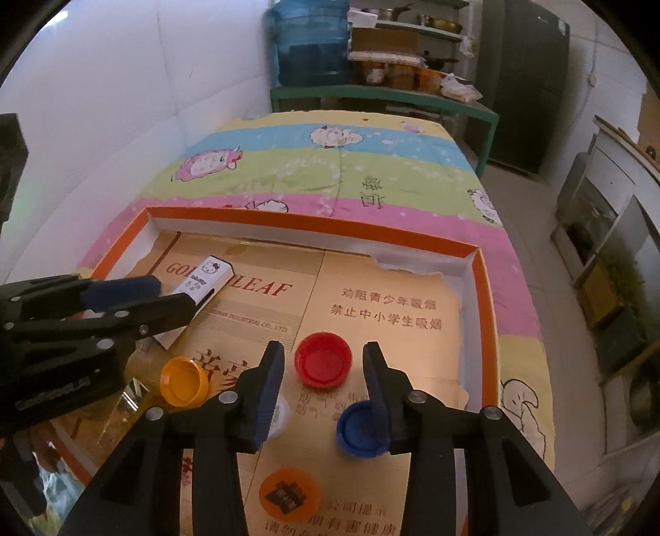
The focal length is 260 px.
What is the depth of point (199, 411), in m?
0.068
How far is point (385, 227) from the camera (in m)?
0.165
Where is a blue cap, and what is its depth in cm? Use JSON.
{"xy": [358, 438], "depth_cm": 10.6}
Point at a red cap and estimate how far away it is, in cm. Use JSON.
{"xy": [324, 358], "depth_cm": 13.4}
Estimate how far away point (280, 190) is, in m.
0.255
